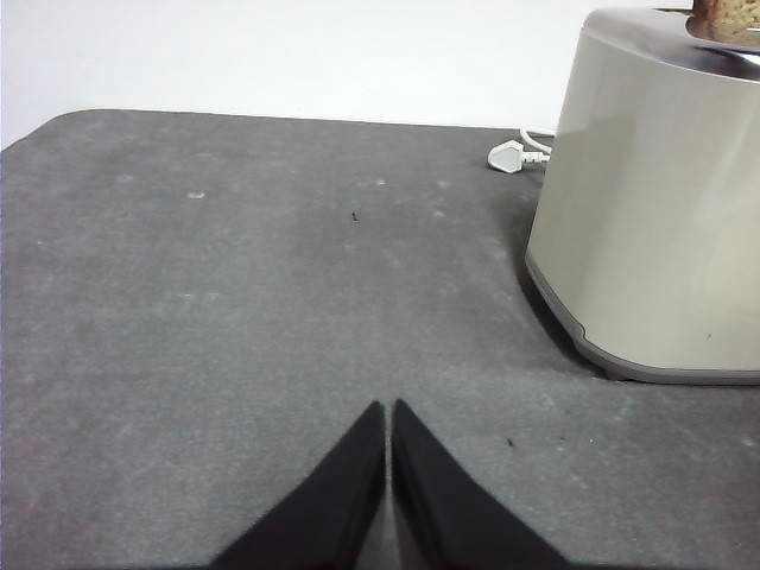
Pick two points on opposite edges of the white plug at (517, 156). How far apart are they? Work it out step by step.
Real size ≈ 3.2 cm
Edges: (512, 140), (521, 168)
Size in the image = √((521 − 512)² + (168 − 140)²) = 29 px
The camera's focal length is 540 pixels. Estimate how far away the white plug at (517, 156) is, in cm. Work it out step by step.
Distance = focal length × real size / size in the image = 540 × 3.2 / 29 = 59.6 cm
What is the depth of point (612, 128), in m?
0.274
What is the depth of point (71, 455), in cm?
25.2
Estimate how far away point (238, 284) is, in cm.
37.9
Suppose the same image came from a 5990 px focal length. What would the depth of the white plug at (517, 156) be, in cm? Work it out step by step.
Distance = focal length × real size / size in the image = 5990 × 3.2 / 29 = 661.0 cm
